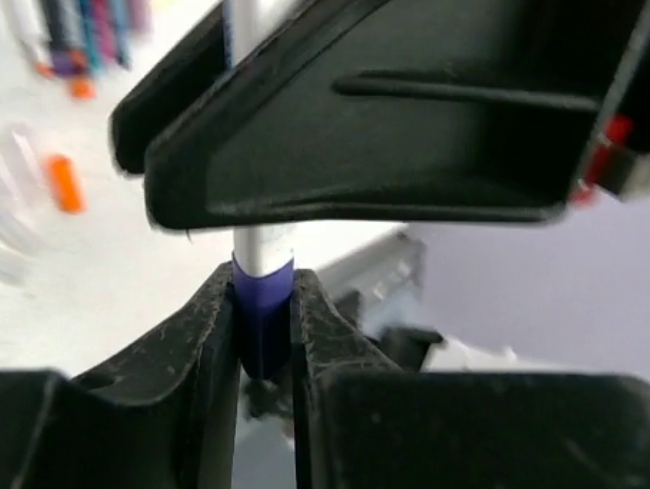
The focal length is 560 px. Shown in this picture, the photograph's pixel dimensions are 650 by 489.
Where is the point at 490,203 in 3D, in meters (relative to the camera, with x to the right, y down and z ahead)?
(0.031, -0.008, 0.109)

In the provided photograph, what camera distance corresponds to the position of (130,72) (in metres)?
0.327

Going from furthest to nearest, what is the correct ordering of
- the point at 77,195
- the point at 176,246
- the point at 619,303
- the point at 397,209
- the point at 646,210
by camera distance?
the point at 619,303 → the point at 646,210 → the point at 176,246 → the point at 77,195 → the point at 397,209

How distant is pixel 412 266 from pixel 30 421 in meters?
0.795

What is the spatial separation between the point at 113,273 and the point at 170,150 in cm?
29.3

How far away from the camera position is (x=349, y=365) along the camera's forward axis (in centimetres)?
8.5

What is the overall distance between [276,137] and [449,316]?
0.779 metres

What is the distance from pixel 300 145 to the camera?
91mm

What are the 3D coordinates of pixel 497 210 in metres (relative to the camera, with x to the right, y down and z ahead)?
(0.033, -0.006, 0.108)

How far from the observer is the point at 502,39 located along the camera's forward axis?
102 mm

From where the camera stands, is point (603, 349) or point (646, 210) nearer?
point (646, 210)

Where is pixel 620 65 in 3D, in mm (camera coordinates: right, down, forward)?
(51, -31, 98)

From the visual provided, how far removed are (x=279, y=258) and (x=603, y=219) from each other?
66.8cm

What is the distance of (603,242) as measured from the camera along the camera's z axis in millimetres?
697

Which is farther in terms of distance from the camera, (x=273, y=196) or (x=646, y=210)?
(x=646, y=210)

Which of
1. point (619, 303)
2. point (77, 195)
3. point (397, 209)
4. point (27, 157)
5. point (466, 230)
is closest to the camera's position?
point (397, 209)

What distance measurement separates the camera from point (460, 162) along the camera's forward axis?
0.112 meters

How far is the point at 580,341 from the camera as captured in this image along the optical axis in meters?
0.746

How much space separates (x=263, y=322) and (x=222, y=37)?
0.058 m

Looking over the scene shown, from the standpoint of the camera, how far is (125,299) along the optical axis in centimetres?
36.3

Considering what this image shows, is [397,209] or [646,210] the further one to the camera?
[646,210]

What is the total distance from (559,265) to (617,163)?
66.3cm

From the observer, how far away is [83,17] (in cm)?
28.4
